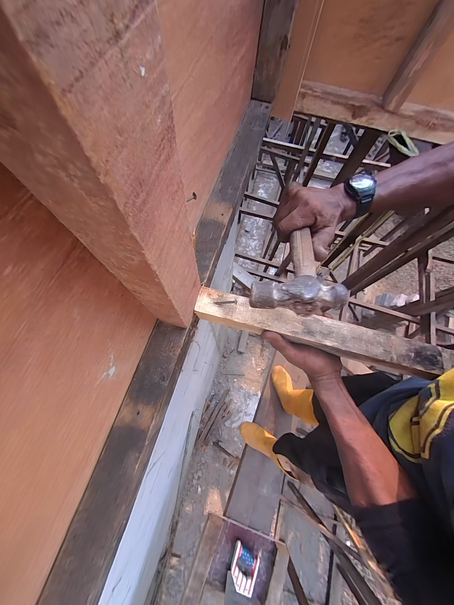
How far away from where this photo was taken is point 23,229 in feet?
0.31

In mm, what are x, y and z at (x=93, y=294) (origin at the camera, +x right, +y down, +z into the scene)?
(-101, -6, 154)

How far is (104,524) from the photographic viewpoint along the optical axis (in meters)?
0.22

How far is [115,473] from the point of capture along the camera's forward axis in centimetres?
24.1

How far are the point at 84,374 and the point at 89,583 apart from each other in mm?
231

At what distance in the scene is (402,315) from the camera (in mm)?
1496

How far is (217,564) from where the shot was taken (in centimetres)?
90.3

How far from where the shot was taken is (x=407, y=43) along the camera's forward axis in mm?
431

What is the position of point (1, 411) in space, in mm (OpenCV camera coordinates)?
(-122, 59, 110)

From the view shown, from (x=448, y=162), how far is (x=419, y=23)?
39.2 cm

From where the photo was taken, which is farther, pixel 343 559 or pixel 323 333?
pixel 343 559

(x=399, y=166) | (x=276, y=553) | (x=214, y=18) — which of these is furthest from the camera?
(x=276, y=553)

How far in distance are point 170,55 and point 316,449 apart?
30.09 inches

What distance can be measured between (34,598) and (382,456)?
409mm

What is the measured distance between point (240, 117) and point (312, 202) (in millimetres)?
319

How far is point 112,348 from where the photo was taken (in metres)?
0.20

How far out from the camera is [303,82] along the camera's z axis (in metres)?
0.50

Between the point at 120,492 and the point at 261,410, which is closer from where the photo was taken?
the point at 120,492

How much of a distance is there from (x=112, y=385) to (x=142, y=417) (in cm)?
6.5

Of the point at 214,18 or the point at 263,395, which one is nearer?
the point at 214,18

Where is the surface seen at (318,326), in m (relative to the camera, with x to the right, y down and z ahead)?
(0.133, 0.035, 0.296)

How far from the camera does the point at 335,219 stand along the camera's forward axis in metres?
0.30

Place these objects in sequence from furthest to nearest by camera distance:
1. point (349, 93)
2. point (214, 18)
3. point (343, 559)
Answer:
point (343, 559) → point (349, 93) → point (214, 18)
